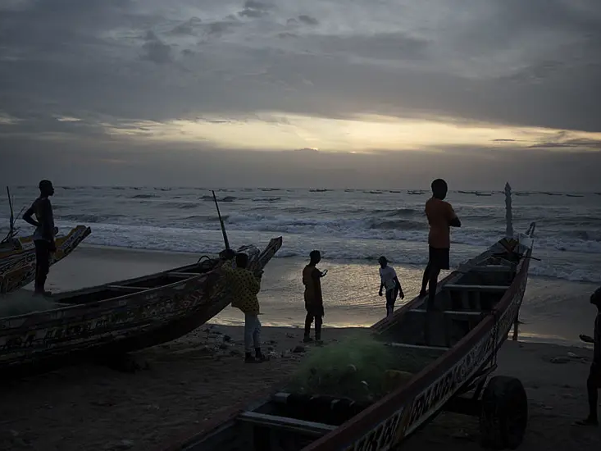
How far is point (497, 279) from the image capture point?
8.58 metres

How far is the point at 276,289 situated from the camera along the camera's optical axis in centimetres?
1548

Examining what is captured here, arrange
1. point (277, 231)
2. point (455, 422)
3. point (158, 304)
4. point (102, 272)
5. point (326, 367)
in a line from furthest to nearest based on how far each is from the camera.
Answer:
point (277, 231) → point (102, 272) → point (158, 304) → point (455, 422) → point (326, 367)

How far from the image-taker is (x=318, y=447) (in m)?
3.04

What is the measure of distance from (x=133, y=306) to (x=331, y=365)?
3978 millimetres

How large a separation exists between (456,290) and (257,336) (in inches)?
121

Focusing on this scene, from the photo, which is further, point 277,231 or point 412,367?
point 277,231

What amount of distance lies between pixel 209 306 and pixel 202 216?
127 feet

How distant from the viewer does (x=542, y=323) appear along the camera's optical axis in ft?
37.6

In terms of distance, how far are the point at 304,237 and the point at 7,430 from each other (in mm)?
24706

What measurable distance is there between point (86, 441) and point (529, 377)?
5821 mm

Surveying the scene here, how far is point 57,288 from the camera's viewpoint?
50.4 feet

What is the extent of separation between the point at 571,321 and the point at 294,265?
10.2 meters

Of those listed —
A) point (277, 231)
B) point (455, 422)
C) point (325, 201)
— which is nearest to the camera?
point (455, 422)

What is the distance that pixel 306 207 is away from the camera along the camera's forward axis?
5625 centimetres

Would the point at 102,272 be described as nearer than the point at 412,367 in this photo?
No

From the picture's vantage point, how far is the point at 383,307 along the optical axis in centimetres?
1291

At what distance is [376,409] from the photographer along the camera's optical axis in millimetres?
3570

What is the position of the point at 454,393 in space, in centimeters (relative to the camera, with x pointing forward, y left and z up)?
(485, -138, -150)

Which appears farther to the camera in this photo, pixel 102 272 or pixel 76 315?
pixel 102 272

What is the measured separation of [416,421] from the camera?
162 inches

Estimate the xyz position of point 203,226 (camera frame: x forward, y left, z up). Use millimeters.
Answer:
(37557, 6599, -87)

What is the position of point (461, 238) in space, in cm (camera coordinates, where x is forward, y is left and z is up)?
(2851, -844, -67)
